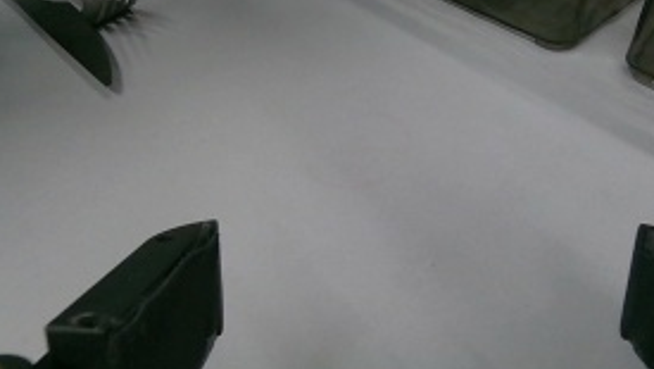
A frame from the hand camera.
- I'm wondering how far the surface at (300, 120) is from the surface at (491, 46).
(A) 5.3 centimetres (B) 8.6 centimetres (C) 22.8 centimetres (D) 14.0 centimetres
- B
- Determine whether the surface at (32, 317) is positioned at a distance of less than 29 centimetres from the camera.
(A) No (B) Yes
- B
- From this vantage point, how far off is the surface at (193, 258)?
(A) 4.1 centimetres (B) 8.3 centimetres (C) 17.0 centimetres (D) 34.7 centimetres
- B
